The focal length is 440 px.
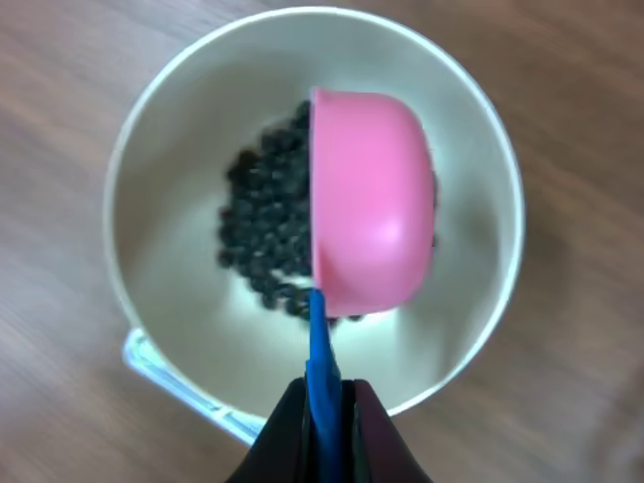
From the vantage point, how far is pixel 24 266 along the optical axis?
1.029 feet

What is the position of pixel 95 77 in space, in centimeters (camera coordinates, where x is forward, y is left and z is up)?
(29.7, 15.3, 11.2)

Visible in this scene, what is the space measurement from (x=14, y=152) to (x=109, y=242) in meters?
0.189

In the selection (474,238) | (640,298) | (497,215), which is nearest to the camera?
(497,215)

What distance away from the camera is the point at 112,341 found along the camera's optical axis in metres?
0.305

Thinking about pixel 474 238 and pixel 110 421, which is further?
pixel 110 421

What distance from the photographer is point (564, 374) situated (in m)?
0.255

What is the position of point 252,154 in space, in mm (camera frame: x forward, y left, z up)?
(232, 36, 46)

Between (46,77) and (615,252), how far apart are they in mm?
385

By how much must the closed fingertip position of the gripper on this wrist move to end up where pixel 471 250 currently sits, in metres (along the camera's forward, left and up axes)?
(0.100, -0.065, 0.031)

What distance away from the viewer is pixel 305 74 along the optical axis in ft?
0.693

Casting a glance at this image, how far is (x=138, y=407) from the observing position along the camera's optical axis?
0.304 meters

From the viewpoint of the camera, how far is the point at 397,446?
0.065 meters

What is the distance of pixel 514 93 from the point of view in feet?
0.824

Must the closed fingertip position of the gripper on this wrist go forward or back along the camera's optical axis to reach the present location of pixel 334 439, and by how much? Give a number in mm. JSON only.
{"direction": "back", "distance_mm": 22}

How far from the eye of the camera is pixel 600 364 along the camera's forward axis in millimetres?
251

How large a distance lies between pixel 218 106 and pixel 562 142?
0.636 feet

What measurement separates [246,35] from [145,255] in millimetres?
106

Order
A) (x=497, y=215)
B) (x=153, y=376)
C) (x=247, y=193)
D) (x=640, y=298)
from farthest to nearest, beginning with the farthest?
(x=153, y=376), (x=640, y=298), (x=247, y=193), (x=497, y=215)

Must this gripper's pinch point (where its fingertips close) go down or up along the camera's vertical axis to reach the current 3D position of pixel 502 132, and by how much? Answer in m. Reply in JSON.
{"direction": "up", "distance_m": 0.075}

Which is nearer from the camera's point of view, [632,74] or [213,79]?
[213,79]

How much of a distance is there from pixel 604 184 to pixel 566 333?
9.0 cm

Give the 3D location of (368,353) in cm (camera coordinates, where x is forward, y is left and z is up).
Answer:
(21.6, -2.3, -5.6)

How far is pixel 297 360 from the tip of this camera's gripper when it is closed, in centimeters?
13.1

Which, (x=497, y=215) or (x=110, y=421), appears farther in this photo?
(x=110, y=421)

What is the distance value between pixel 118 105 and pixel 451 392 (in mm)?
287

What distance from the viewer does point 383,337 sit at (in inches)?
8.72
